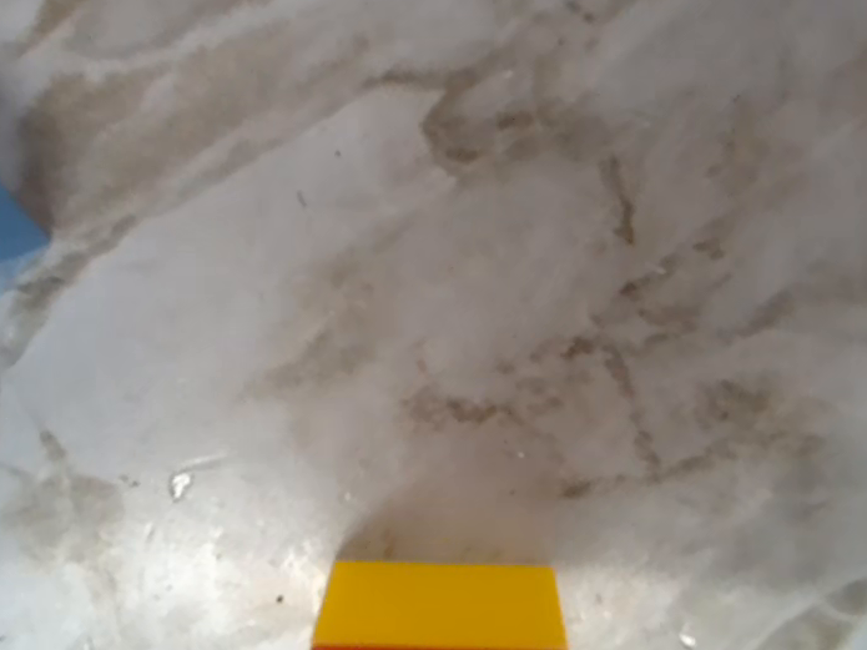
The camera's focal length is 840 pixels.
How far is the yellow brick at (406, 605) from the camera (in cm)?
11.0
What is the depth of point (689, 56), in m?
0.103
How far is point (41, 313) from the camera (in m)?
0.114
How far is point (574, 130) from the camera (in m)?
0.106
